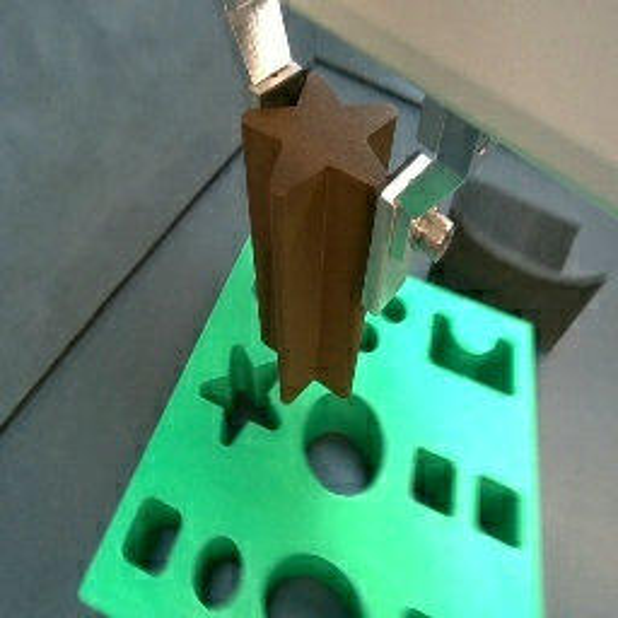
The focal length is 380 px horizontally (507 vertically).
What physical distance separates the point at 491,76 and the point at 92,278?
1.119ft

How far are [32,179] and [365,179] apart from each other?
301mm

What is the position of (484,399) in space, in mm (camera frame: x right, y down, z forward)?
(126, 46, 260)

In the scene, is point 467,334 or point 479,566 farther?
point 467,334

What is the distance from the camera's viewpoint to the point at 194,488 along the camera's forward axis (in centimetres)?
22.1

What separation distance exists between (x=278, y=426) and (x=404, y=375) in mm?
91

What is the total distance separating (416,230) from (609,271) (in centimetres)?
41.0

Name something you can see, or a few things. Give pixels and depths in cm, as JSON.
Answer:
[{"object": "tall dark-brown star-shaped prism peg", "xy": [310, 242], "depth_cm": 12.6}]

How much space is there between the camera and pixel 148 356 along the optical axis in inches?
12.50

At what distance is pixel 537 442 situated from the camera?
0.300 m

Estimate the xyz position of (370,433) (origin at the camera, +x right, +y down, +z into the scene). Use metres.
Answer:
(0.048, 0.064, 0.263)

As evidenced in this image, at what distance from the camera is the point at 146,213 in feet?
1.210

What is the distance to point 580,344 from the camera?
1.145ft

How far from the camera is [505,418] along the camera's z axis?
0.832 ft

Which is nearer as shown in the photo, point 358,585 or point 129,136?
point 358,585

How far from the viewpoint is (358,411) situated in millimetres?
263

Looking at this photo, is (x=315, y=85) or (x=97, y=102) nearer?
(x=315, y=85)

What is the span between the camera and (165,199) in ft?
1.266
